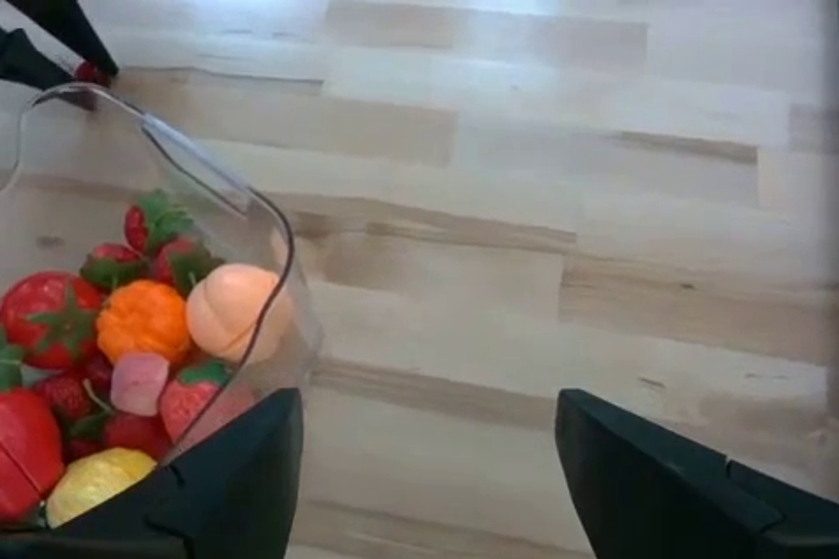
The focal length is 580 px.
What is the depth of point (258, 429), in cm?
8.6
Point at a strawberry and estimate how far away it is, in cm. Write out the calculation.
Position in the image: (155, 221)
Opposite edges: (125, 239), (176, 204)
Size in pixels = sqrt((176 - 125)^2 + (239 - 204)^2) = 62 px
Real size: about 3.6 cm
Distance = focal length * real size / size in pixels = 580 * 3.6 / 62 = 33.7 cm
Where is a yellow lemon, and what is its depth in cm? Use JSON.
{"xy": [104, 473], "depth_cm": 26.6}
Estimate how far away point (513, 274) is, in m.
0.331
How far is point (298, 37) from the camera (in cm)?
41.0
